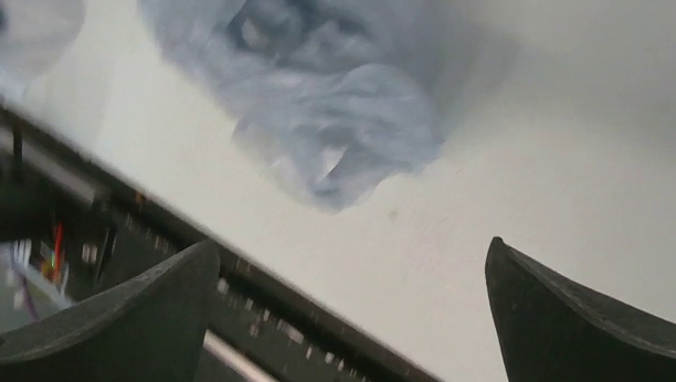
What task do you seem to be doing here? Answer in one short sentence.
I seem to be reaching for a crumpled, bluish plastic bag on a white surface.
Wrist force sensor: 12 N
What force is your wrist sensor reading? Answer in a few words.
12 N
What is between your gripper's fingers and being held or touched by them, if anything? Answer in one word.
Nothing
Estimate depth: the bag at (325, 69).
Depth: 25 cm.
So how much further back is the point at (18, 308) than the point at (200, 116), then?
The gap is 13 cm.
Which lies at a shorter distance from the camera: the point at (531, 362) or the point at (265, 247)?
The point at (531, 362) is closest.
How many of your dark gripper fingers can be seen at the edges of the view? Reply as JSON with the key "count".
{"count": 2}
